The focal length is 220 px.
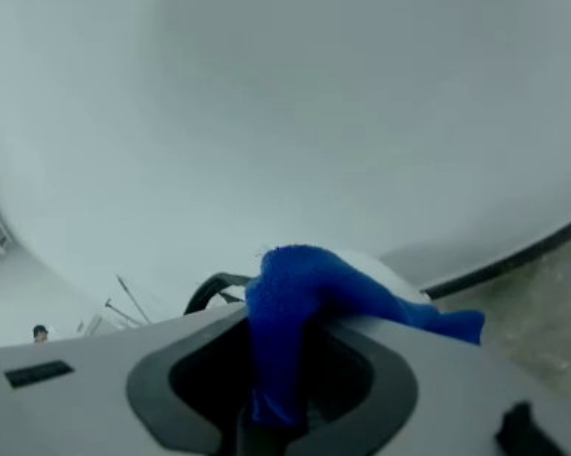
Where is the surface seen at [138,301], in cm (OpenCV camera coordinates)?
(-91.4, 49.1, 123.0)

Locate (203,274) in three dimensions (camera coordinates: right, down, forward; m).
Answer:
(-0.300, 0.178, 0.787)

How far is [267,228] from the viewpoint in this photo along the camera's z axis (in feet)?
1.787

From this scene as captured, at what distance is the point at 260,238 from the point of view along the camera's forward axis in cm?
57.4

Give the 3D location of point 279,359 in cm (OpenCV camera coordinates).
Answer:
(-0.2, 5.7, 9.0)

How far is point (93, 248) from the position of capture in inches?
37.40

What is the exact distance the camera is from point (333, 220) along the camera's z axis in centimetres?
50.3

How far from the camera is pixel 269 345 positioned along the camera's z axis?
3.45 inches

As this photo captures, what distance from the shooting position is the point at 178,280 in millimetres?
879

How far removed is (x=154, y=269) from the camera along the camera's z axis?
87.3cm

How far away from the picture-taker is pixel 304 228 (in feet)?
1.731

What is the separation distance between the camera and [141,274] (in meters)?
0.946
